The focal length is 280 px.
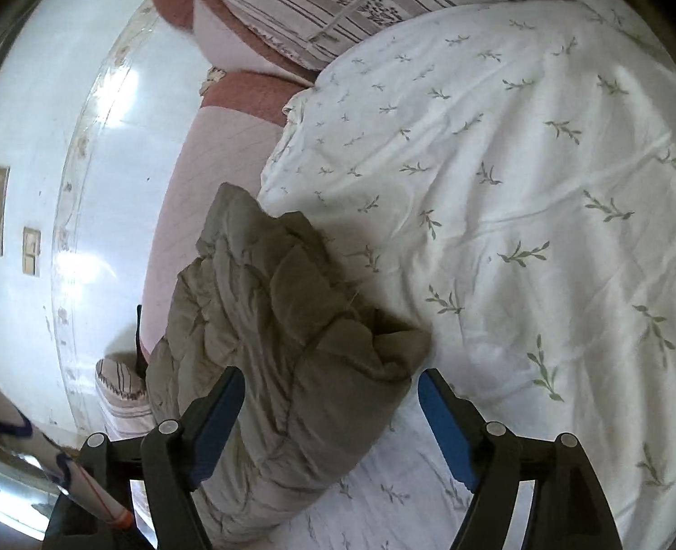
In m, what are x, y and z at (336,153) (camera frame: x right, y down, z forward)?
(-0.001, -0.139, 0.300)

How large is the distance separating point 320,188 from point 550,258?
0.252m

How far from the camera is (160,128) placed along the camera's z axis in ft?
1.993

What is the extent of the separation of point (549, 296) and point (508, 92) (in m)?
0.140

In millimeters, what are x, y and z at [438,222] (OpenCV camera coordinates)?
(63, -33, 165)

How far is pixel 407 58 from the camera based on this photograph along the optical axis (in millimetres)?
231

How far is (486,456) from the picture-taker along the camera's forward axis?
0.059 m

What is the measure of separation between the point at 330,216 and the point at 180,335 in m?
0.215

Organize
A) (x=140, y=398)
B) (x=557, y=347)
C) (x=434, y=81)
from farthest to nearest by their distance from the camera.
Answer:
1. (x=140, y=398)
2. (x=434, y=81)
3. (x=557, y=347)

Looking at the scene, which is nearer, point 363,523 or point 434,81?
point 363,523

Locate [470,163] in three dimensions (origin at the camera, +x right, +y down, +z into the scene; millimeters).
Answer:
(84, -72, 154)

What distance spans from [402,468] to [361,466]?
3.8 centimetres

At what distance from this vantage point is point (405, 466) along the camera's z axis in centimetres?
13.6

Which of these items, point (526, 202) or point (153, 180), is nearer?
point (526, 202)

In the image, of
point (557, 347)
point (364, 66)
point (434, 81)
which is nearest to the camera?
point (557, 347)

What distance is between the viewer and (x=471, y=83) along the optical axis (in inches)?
6.33

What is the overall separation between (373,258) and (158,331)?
638 millimetres

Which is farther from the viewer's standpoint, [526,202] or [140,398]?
[140,398]

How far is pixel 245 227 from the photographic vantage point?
0.207 m

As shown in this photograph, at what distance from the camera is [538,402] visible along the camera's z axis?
0.087m

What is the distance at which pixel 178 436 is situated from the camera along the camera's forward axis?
62mm

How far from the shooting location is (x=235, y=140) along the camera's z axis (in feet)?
1.594

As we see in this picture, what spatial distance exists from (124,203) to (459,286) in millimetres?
896
